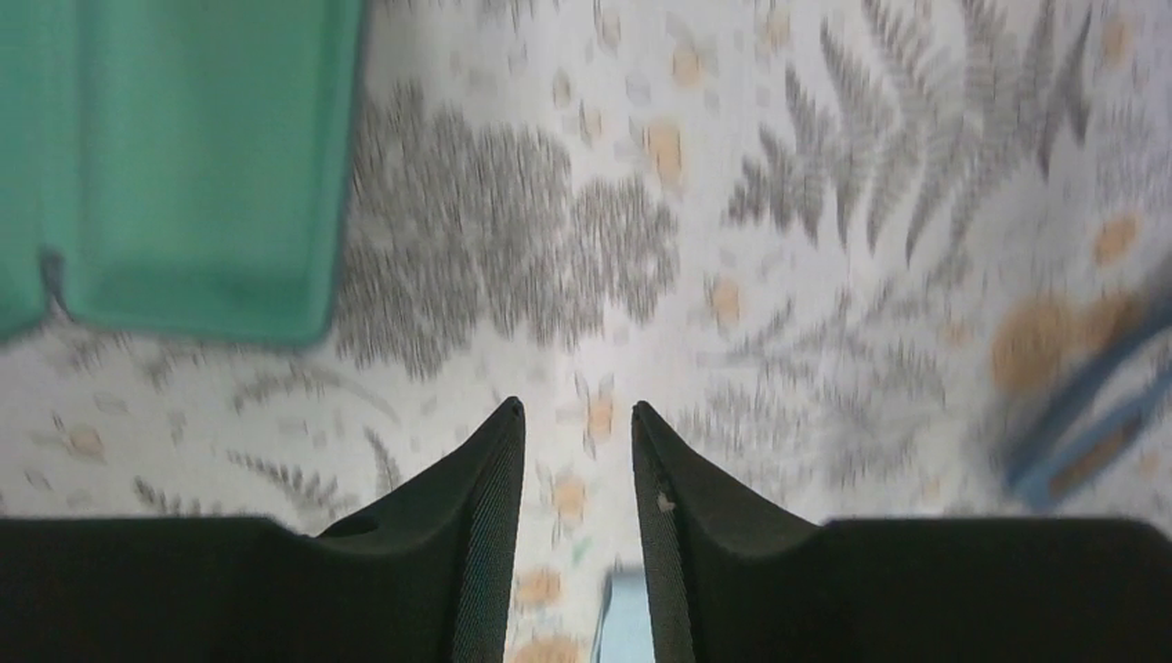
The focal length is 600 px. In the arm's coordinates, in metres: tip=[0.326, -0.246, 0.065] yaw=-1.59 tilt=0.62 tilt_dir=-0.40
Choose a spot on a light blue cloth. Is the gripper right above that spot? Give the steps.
Light blue cloth: pixel (624, 622)
Where the gripper would land: (537, 341)
Offset right in the picture ≈ 0.035 m
Offset up in the picture ≈ -0.129 m
Picture right, in the arm's axes = (cos(yaw), sin(yaw)) = (cos(-1.59), sin(-1.59)) = (-0.019, -1.000)
Picture up, in the arm's axes = (-sin(yaw), cos(yaw)) = (1.000, -0.019)
Move = offset right × picture right + offset up × picture up = 0.035 × (-0.019, -1.000) + (-0.129) × (1.000, -0.019) = (-0.130, -0.033) m
Target = tip + move = (0.326, -0.246) + (-0.130, -0.033) = (0.196, -0.279) m
Distance to move = √((-0.130)² + (-0.033)²) = 0.134 m
Lined up (within 0.02 m)? 0.134 ≥ 0.02, so no
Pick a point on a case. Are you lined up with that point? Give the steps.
Case: pixel (177, 100)
Where the gripper would land: (537, 341)
Offset right in the picture ≈ -0.097 m
Offset up in the picture ≈ 0.075 m
Picture right, in the arm's axes = (cos(yaw), sin(yaw)) = (cos(-1.59), sin(-1.59)) = (-0.019, -1.000)
Picture up, in the arm's axes = (-sin(yaw), cos(yaw)) = (1.000, -0.019)
Move = offset right × picture right + offset up × picture up = -0.097 × (-0.019, -1.000) + 0.075 × (1.000, -0.019) = (0.077, 0.096) m
Target = tip + move = (0.326, -0.246) + (0.077, 0.096) = (0.403, -0.150) m
Distance to move = √(0.077² + 0.096²) = 0.123 m
Lined up (within 0.02 m)? 0.123 ≥ 0.02, so no
